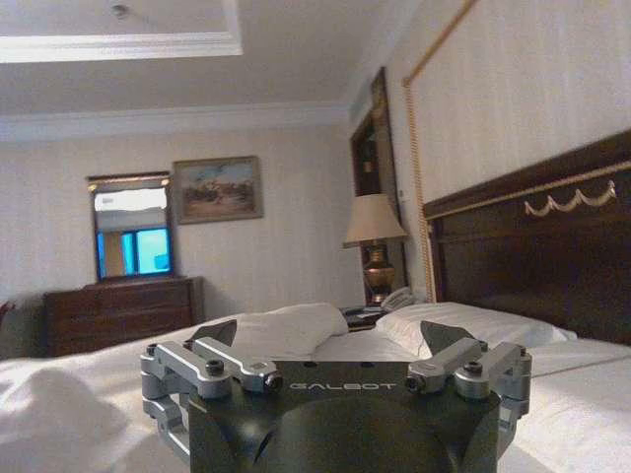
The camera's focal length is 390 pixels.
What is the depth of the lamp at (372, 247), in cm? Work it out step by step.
Actual size ≈ 57.4 cm
Edge pixels: (365, 281), (385, 195)
Size in the image = √((385 − 365)² + (281 − 195)²) = 88 px
Distance from the camera = focal length × actual size ÷ size in the image = 390 × 57.4 ÷ 88 = 254.4 cm
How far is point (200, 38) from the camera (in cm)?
271.1
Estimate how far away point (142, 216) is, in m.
3.525
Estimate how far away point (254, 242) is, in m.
3.670
